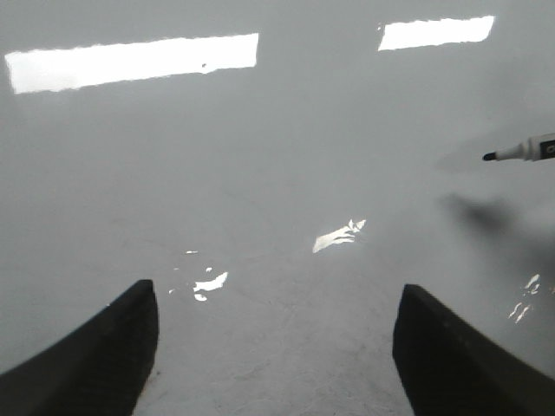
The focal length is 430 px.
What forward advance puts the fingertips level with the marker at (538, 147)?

Depth-wise, along the approach, the marker at (538, 147) lies in front of the fingers by 0.150 m.

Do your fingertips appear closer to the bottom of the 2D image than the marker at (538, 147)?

Yes.

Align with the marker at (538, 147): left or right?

Relative to the gripper, the marker at (538, 147) is on the right.

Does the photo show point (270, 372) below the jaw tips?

Yes.

